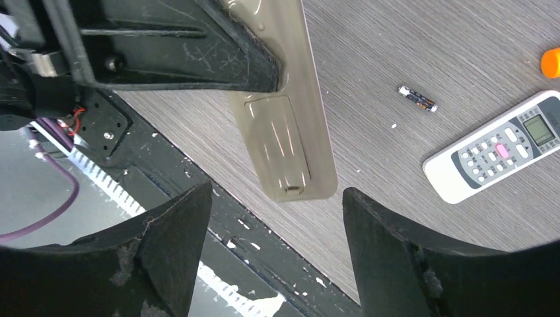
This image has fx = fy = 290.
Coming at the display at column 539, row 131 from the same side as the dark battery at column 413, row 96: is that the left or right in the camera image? Left
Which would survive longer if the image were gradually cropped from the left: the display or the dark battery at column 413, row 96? The display
